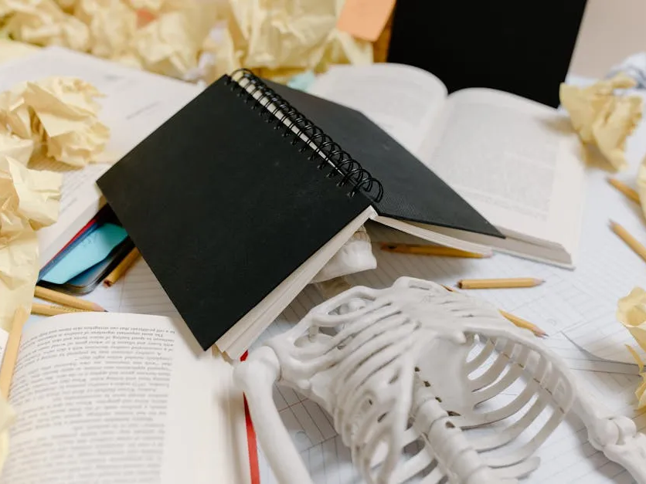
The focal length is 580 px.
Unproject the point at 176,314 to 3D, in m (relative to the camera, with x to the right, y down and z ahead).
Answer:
(-0.14, 0.07, 0.57)

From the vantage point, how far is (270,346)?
0.48 m

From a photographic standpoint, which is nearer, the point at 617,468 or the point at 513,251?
the point at 617,468

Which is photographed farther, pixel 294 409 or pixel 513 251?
pixel 513 251

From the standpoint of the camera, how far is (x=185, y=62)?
0.96 metres

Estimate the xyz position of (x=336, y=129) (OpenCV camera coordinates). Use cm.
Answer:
(2, -13, 66)

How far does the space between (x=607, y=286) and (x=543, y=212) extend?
116 mm

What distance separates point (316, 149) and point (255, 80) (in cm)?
16

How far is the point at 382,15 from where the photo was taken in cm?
102

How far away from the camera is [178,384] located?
490 mm

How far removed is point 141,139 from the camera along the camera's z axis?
0.77 meters

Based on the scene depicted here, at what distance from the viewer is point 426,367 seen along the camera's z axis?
0.46 metres

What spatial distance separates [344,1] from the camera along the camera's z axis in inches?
37.8

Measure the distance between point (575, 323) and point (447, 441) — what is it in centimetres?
27

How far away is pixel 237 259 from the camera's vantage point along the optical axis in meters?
0.54

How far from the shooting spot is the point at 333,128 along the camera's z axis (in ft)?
2.16

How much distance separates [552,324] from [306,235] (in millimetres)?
292

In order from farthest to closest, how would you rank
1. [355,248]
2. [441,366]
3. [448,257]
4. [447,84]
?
1. [447,84]
2. [448,257]
3. [355,248]
4. [441,366]

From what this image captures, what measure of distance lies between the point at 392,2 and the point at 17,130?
652 mm

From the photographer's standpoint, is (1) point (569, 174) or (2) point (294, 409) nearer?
(2) point (294, 409)

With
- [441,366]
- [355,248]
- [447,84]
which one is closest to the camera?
[441,366]

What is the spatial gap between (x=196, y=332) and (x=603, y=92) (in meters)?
0.70

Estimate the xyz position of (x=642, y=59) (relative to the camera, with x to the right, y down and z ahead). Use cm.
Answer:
(51, -29, 93)
